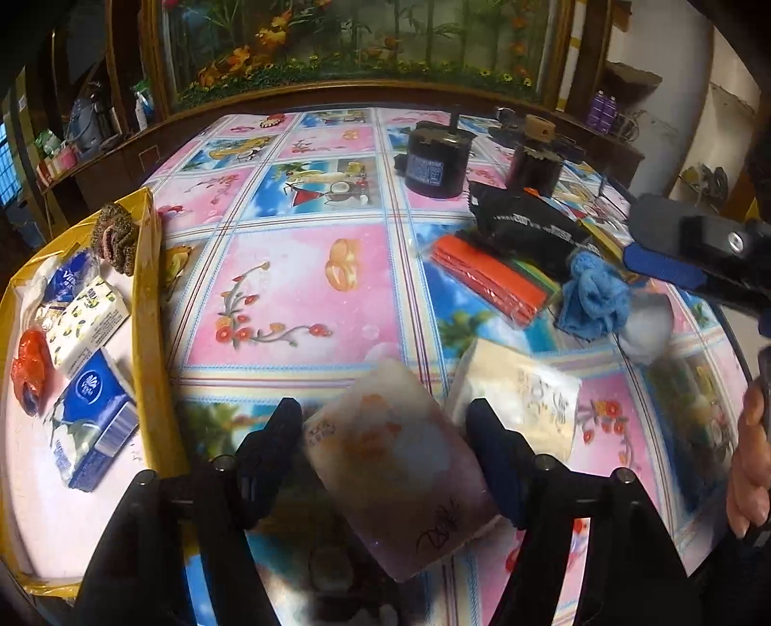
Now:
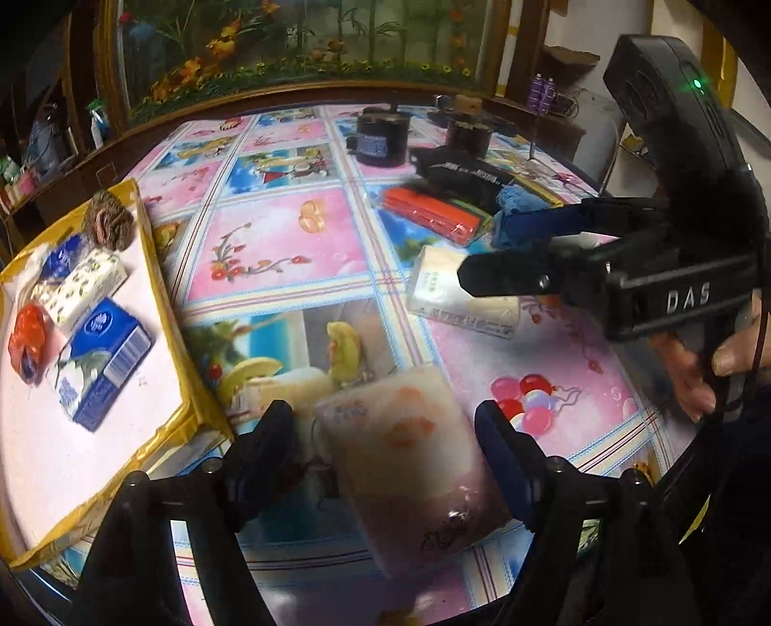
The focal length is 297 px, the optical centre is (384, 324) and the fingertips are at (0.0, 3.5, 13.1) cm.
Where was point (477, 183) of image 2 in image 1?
[548, 242]
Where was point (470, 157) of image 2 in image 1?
[540, 199]
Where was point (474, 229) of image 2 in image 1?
[539, 308]
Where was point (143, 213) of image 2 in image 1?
[151, 234]
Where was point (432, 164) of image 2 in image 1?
[498, 215]
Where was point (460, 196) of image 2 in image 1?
[525, 257]
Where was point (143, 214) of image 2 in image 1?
[152, 234]
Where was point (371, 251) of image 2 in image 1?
[409, 326]
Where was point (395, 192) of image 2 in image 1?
[448, 243]
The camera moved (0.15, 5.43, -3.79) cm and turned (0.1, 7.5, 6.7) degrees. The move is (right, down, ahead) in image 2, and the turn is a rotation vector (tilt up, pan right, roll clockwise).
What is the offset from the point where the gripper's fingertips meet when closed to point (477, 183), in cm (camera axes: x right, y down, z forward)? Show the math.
Same point in image 1: (548, 242)
Lens distortion: too large to triangulate
Estimated depth ≈ 22.5 cm
Right of the camera ≈ 8.0 cm
Down from the camera ≈ -12.0 cm
From the fingertips = (right, down, depth) − fingertips = (8.0, -12.0, 22.5) − (0.0, 3.5, 13.1) = (8.0, -15.5, 9.4) cm
Between the fingers? no
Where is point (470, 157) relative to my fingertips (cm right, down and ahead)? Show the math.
Same point in image 1: (540, 199)
Lens distortion: too large to triangulate
Estimated depth ≈ 22.6 cm
Right of the camera ≈ 7.6 cm
Down from the camera ≈ -14.9 cm
From the fingertips = (right, down, depth) − fingertips = (7.6, -14.9, 22.6) − (0.0, 3.5, 13.1) = (7.6, -18.4, 9.5) cm
Between the fingers? no
